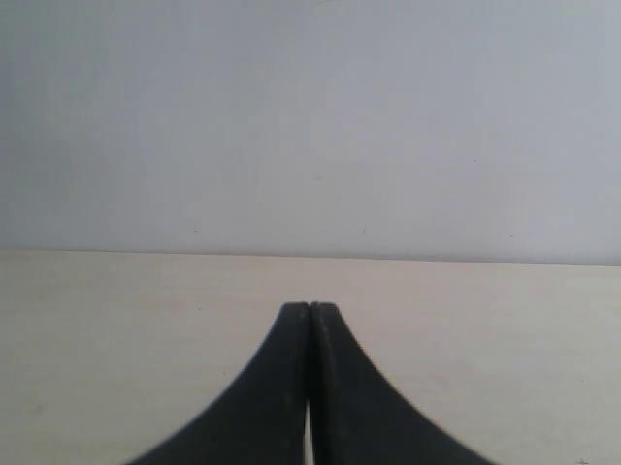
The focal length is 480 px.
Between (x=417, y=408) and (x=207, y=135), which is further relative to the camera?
(x=207, y=135)

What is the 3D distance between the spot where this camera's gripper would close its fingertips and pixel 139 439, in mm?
325

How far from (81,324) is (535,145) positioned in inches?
25.84

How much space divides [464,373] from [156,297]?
1.169 feet

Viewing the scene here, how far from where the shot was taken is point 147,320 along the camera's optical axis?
528 millimetres

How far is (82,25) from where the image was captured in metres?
0.560

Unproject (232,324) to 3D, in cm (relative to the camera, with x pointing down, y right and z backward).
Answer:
(12.7, -8.6, -53.7)

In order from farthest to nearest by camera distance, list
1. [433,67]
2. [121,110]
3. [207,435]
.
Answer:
1. [433,67]
2. [121,110]
3. [207,435]

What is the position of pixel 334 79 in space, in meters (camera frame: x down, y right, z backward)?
(-0.174, 0.034, -0.633)

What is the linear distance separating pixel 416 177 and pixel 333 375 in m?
0.654

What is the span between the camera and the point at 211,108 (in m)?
0.621

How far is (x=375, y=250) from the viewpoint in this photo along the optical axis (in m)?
0.750

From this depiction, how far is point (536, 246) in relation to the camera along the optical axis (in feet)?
2.618

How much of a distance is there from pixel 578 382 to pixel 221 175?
48.8cm

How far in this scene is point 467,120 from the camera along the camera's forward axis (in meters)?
0.691

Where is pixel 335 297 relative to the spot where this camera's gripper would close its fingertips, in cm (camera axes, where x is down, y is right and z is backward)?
(8.0, 3.2, -49.5)

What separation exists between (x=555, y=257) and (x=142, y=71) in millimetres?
704

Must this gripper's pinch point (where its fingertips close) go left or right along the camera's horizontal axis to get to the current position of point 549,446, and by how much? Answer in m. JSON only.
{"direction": "right", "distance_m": 0.206}

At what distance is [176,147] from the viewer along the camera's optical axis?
63.4 cm

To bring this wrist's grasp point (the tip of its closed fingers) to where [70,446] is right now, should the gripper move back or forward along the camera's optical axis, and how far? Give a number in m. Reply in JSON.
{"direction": "forward", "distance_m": 0.245}

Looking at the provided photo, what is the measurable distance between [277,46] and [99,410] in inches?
17.55

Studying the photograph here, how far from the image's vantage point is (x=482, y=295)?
0.666 m

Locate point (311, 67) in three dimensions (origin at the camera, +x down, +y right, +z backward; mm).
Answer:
(-187, 4, -621)

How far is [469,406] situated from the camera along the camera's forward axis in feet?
1.484

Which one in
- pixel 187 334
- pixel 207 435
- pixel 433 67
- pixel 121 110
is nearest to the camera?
pixel 207 435

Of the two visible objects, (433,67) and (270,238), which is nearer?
(433,67)
